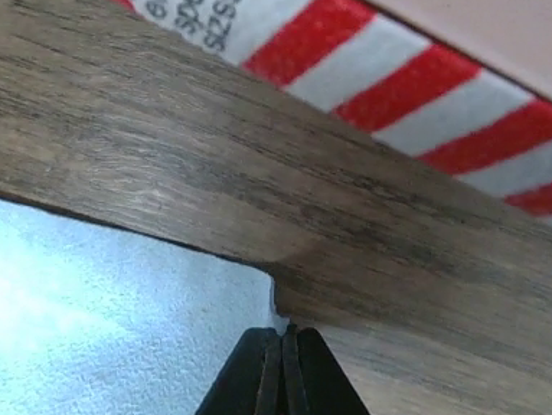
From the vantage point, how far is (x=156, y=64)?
0.298ft

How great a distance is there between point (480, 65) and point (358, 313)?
7.4cm

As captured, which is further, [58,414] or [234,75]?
[58,414]

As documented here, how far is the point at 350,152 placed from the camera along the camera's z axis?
9.4cm

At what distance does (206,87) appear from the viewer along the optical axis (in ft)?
0.30

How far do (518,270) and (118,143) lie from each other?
0.07m

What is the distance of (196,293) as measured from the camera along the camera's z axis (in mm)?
106

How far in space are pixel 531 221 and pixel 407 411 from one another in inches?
1.76

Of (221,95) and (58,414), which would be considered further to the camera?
(58,414)

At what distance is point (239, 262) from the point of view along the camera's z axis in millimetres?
104

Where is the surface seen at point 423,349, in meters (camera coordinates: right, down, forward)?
(0.027, 0.026, 0.107)

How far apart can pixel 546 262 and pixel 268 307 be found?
49 millimetres

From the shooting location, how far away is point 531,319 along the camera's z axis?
0.10 meters

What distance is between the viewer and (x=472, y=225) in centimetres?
9.7

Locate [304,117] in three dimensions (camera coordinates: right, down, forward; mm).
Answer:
(5, -15, 92)

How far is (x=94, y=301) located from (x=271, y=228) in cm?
3.7

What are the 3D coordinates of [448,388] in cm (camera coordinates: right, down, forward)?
(3.3, 3.4, 11.0)

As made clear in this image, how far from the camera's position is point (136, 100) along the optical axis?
93mm

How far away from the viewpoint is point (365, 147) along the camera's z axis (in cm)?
9.3

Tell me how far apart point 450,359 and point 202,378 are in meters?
0.05
